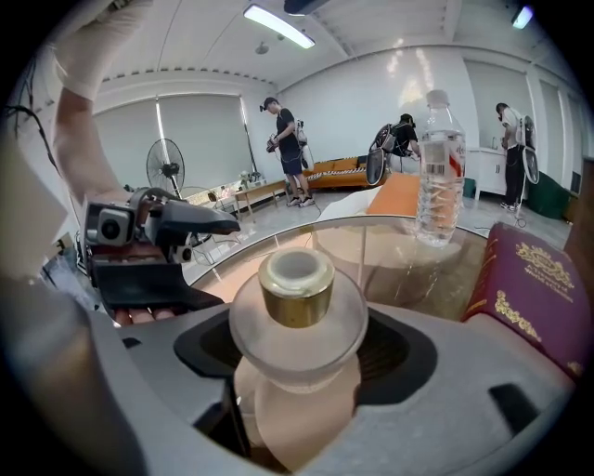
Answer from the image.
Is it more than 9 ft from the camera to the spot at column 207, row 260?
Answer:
no
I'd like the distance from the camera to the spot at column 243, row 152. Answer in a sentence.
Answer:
Relative to the camera, the spot at column 243, row 152 sits at a depth of 9.2 ft.
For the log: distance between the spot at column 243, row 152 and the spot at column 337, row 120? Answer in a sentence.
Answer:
The spot at column 243, row 152 and the spot at column 337, row 120 sit about 7.1 ft from each other.
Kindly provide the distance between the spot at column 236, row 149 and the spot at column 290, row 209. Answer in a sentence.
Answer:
The distance separating the spot at column 236, row 149 and the spot at column 290, row 209 is roughly 6.4 ft.
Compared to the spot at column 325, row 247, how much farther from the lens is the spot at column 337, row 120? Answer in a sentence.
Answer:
The distance from the camera to the spot at column 337, row 120 exceeds that to the spot at column 325, row 247 by 6.8 ft.
